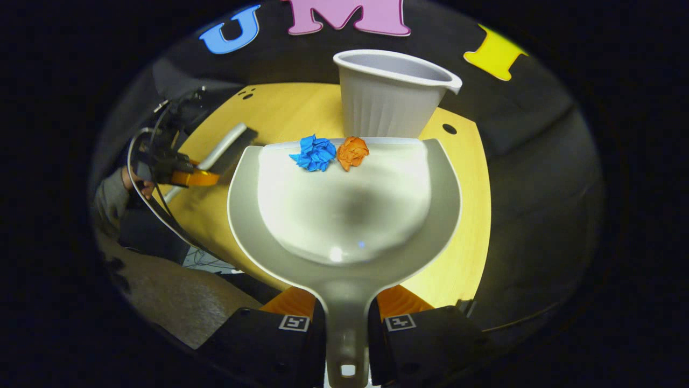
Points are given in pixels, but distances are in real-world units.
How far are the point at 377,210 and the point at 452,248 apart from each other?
0.857 ft

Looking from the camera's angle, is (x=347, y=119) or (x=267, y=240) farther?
(x=347, y=119)

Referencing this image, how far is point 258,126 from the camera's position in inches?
18.90

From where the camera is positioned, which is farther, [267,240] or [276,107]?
[276,107]

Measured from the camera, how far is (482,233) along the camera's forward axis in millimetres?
307

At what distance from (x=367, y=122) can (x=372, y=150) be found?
142mm

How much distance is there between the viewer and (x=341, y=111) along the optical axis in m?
0.489

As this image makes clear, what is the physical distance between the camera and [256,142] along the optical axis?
45.2 centimetres

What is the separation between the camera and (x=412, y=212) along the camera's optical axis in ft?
0.528

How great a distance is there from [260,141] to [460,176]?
577 millimetres

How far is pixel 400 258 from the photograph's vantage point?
0.135 metres

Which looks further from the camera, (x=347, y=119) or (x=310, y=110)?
(x=310, y=110)

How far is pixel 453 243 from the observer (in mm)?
305

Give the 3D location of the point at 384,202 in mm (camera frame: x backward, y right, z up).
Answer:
(-167, 39, -5)

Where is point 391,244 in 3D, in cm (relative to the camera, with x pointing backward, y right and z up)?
(-15.1, 4.3, -4.9)

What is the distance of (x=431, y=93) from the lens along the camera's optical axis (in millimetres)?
186

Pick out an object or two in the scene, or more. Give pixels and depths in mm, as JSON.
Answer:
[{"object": "dustpan", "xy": [344, 215], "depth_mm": 166}, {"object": "bin", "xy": [393, 102], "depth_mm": 217}]

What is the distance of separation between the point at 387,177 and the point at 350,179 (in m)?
0.038
